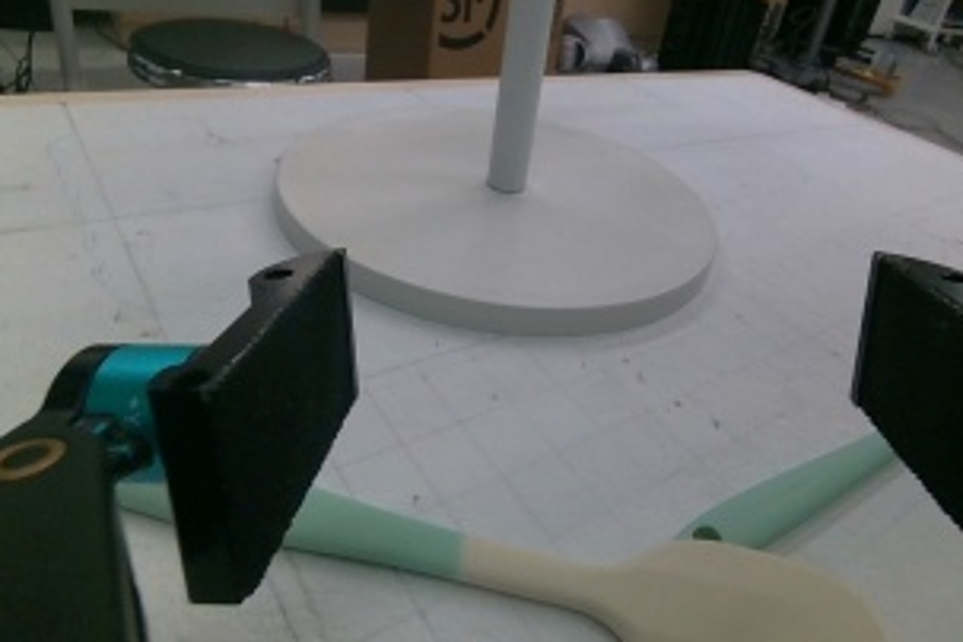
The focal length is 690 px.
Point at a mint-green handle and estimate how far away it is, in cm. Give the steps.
Pixel: (770, 506)
Opposite edges: (777, 478), (800, 523)
Apparent span = √((800 − 777)² + (523 − 478)²) = 51 px
Actual span ≈ 1.4 cm
Distance from the camera = focal length × actual span ÷ apparent span = 690 × 1.4 ÷ 51 = 18.9 cm
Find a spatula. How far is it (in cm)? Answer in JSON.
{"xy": [700, 589], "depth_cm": 16.7}
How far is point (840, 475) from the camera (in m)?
0.213
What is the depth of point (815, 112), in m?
0.607
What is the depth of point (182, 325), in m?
0.226
